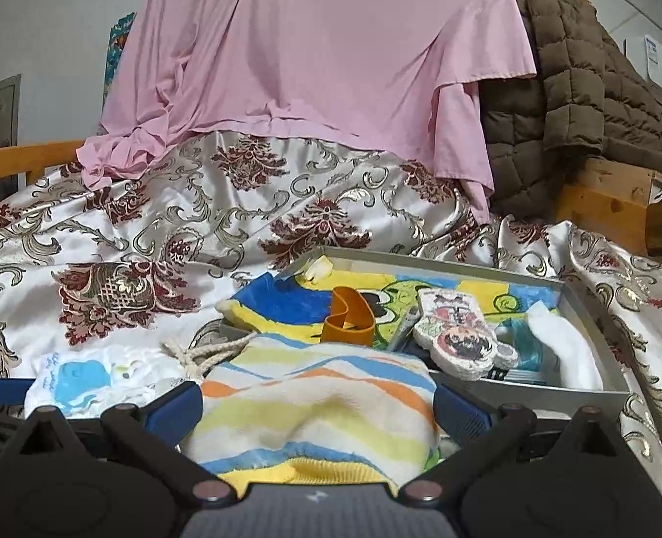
The camera is separated from the point at x=256, y=65 by 949 mm.
The point at x=128, y=137 sits 810 mm from the camera.
The estimated distance from the point at x=128, y=137 to the point at x=290, y=44 is 527 mm.
The point at x=121, y=147 appears at a camera distance of 736 mm.
The point at x=373, y=376 is at a depth of 155 mm.
The point at x=290, y=44 is at a depth of 910 mm.
The z-distance from the camera to the point at x=315, y=82 is 946 mm.
